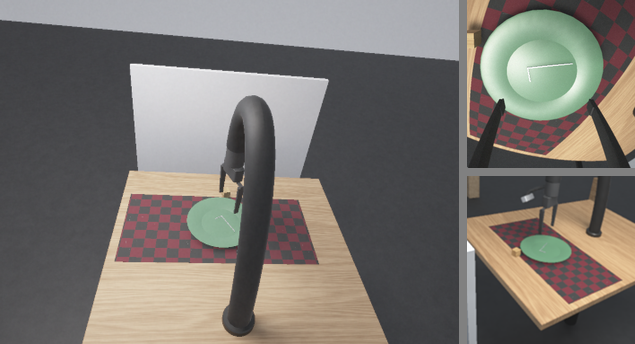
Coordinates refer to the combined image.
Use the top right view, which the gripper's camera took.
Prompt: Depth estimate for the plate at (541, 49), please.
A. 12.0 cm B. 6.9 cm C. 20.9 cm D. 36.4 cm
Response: C.

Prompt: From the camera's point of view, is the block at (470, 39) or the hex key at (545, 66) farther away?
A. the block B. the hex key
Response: B.

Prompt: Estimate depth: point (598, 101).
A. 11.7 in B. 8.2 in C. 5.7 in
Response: A.

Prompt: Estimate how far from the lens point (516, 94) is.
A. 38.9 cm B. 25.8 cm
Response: B.

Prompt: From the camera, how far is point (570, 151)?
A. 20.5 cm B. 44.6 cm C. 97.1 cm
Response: B.

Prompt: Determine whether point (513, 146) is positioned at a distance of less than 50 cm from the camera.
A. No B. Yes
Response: B.

